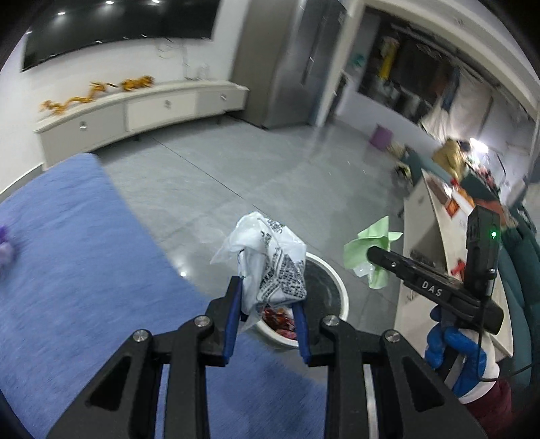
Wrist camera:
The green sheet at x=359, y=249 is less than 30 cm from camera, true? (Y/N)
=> Y
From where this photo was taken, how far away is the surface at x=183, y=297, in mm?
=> 178 mm
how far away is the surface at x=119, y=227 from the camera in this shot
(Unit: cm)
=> 20.8 cm
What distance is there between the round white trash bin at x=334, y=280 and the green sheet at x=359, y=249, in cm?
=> 31.1 cm
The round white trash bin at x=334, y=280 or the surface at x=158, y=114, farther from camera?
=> the surface at x=158, y=114
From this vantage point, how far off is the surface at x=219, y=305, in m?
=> 0.093 m
